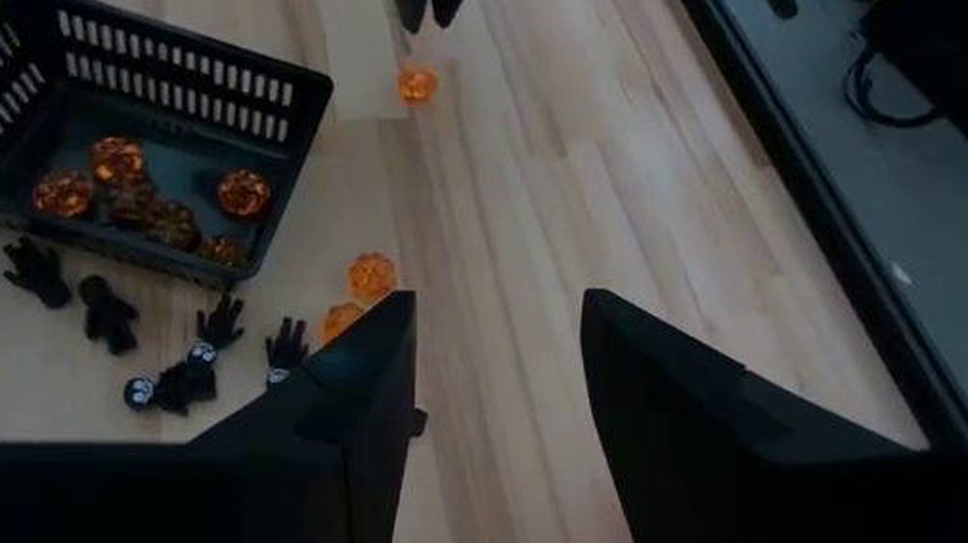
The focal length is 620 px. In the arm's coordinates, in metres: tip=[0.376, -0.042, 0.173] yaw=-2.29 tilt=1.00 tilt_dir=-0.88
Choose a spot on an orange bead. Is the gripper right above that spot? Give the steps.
Orange bead: pixel (374, 270)
Spot straight below the gripper: (357, 501)
Error right in the image ≈ -0.001 m
Error up in the image ≈ 0.103 m
Image right, in the arm's axes = (cos(yaw), sin(yaw)) = (cos(-2.29), sin(-2.29)) = (-0.659, -0.752)
Image up, in the arm's axes = (-sin(yaw), cos(yaw)) = (0.752, -0.659)
Move = error right × image right + error up × image up = -0.001 × (-0.659, -0.752) + 0.103 × (0.752, -0.659) = (0.078, -0.067) m
Goal = tip + move = (0.376, -0.042) + (0.078, -0.067) = (0.454, -0.109) m
Distance to move = √(0.078² + (-0.067)²) = 0.103 m
Lined up (within 0.02 m)? 0.103 ≥ 0.02, so no
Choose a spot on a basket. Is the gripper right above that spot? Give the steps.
Basket: pixel (62, 71)
Spot straight below the gripper: (357, 501)
Error right in the image ≈ -0.167 m
Error up in the image ≈ 0.186 m
Image right, in the arm's axes = (cos(yaw), sin(yaw)) = (cos(-2.29), sin(-2.29)) = (-0.659, -0.752)
Image up, in the arm's axes = (-sin(yaw), cos(yaw)) = (0.752, -0.659)
Move = error right × image right + error up × image up = -0.167 × (-0.659, -0.752) + 0.186 × (0.752, -0.659) = (0.250, 0.003) m
Goal = tip + move = (0.376, -0.042) + (0.250, 0.003) = (0.626, -0.039) m
Distance to move = √(0.250² + 0.003²) = 0.250 m
Lined up (within 0.02 m)? 0.250 ≥ 0.02, so no
